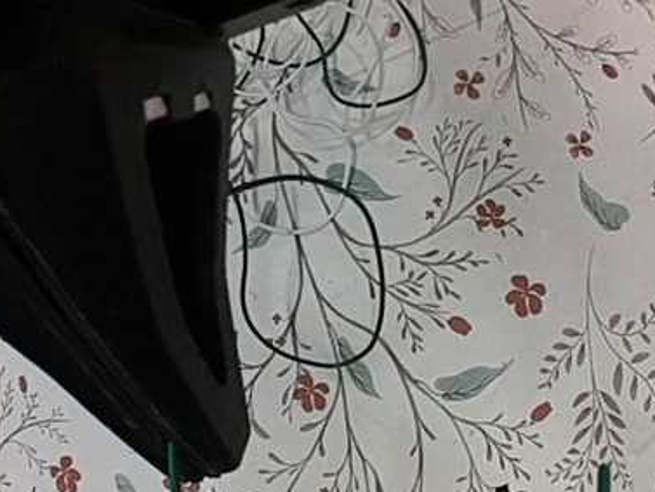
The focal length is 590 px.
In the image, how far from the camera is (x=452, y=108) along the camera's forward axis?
243 millimetres

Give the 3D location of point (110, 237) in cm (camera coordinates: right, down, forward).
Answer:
(-2.7, -0.1, 7.1)

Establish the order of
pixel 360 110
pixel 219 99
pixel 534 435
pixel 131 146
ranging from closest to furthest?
pixel 131 146, pixel 219 99, pixel 534 435, pixel 360 110

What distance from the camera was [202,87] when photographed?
0.098 m

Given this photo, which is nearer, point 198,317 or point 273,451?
point 198,317

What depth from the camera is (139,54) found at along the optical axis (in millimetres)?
74

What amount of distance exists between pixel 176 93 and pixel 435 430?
0.183m

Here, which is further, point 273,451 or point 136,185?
point 273,451

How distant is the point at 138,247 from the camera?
0.240ft

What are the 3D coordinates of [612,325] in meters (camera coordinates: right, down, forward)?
(0.115, 0.034, 0.221)

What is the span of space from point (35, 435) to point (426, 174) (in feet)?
0.735

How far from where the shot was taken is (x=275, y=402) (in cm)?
24.2

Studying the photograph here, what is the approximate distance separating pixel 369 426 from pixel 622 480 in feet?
0.359

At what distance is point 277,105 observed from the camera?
25.7cm

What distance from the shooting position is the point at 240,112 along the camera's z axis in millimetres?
260

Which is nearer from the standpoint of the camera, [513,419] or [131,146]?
[131,146]

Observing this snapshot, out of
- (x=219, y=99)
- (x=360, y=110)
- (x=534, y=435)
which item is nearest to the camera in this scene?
(x=219, y=99)

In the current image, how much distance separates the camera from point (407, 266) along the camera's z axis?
239 millimetres

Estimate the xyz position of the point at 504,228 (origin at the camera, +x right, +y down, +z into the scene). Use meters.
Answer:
(0.072, -0.007, 0.233)

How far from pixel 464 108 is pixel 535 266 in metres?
0.073

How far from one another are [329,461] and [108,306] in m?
0.180

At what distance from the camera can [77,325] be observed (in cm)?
7.9
